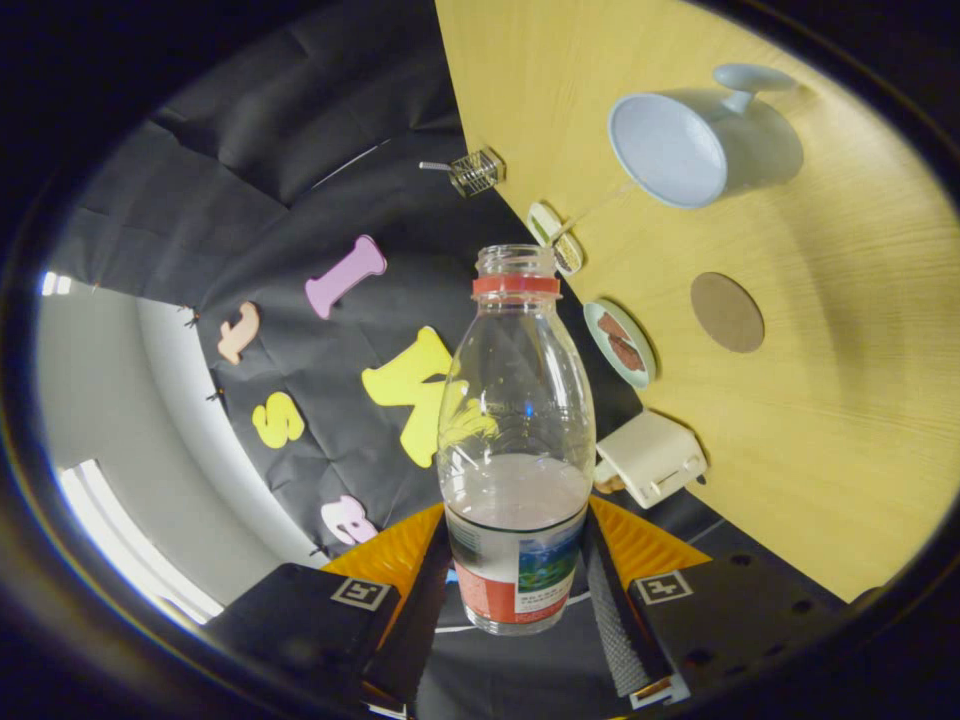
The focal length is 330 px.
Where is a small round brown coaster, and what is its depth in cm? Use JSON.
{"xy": [727, 311], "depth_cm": 26.5}
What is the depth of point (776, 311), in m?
0.200
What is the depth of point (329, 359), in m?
0.860
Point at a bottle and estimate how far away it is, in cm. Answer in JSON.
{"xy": [518, 421], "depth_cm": 9.8}
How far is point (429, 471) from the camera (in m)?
0.849
